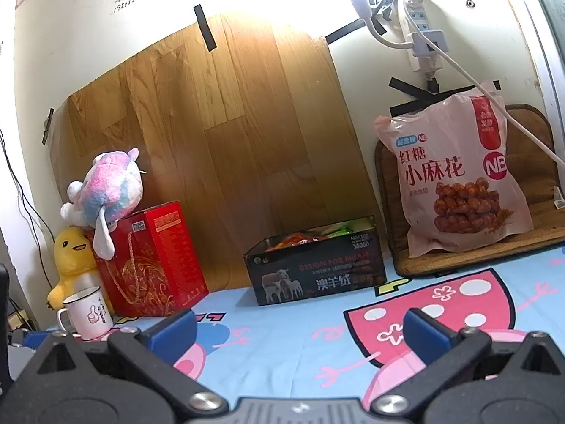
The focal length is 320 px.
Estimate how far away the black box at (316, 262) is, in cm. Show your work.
True span ≈ 19.8 cm
Opposite edges: (250, 277), (380, 249)
Span in pixels = √((380 - 250)² + (277 - 249)²) = 133 px
Depth = focal length × true span / span in pixels = 320 × 19.8 / 133 = 47.6 cm
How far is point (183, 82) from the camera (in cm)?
54.0
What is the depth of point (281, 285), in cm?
46.8
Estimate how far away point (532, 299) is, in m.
0.264
